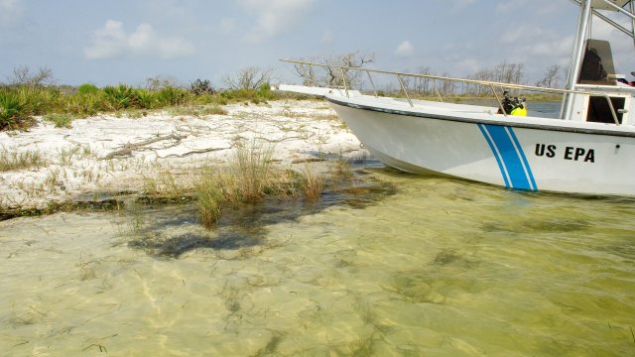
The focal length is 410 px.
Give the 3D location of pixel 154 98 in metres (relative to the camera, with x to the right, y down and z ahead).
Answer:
(-5.95, -2.91, 15.13)

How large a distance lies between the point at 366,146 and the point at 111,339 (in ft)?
20.2

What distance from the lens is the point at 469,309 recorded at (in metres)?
3.13

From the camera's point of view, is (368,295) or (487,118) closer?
(368,295)

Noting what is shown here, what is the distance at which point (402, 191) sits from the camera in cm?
692

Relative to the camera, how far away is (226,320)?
118 inches

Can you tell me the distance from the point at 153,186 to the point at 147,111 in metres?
8.30

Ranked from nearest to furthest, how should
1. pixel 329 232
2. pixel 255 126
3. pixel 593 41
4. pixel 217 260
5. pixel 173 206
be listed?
pixel 217 260 → pixel 329 232 → pixel 173 206 → pixel 593 41 → pixel 255 126

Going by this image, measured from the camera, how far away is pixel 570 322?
2.95 meters

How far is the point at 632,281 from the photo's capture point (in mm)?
3639

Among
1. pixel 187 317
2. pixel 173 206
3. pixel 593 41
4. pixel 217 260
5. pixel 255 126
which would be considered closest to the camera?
pixel 187 317

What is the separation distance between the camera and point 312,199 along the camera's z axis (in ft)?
21.0

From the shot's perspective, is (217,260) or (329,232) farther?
(329,232)

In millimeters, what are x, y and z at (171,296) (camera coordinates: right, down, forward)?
(-1193, 958, 3383)

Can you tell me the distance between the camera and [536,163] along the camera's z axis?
6.62m

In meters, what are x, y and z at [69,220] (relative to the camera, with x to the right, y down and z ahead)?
(-3.19, 0.54, 5.34)

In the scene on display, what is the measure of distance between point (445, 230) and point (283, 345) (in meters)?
2.92

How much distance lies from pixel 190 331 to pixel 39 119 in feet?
34.4

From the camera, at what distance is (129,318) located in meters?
3.03

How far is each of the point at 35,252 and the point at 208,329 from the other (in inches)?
102

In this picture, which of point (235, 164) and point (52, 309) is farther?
point (235, 164)

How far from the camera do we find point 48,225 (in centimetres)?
514

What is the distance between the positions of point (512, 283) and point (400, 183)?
4039mm
